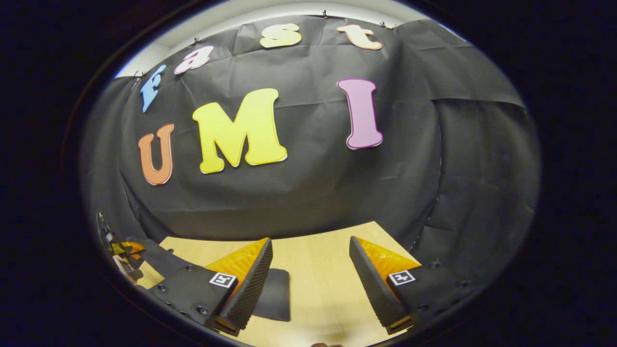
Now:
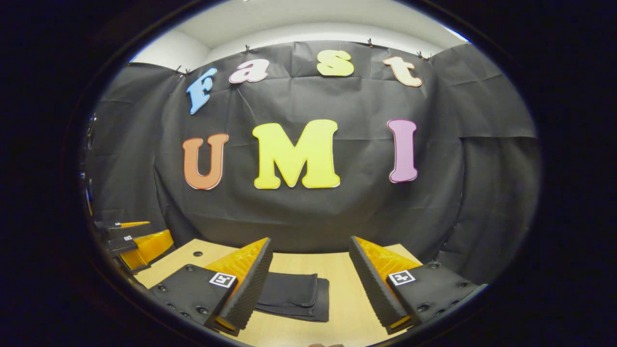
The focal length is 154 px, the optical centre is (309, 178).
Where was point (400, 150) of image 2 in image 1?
[356, 111]
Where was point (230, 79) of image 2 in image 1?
[175, 70]
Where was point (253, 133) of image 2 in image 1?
[193, 116]
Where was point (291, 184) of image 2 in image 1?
[235, 163]
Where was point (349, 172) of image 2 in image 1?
[296, 141]
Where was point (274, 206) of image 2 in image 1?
[224, 190]
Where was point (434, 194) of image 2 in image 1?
[408, 162]
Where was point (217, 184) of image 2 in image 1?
[169, 176]
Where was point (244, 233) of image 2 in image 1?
[204, 224]
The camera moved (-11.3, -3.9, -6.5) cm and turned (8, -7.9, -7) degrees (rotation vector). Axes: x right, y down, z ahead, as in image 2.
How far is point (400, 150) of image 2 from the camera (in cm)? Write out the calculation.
Same point in image 1: (356, 111)
Lens distortion: too large to triangulate
Estimated depth ≈ 54.8 cm
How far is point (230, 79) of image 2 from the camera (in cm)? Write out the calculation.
Same point in image 1: (175, 70)
Lens distortion: too large to triangulate
Estimated depth ≈ 54.2 cm
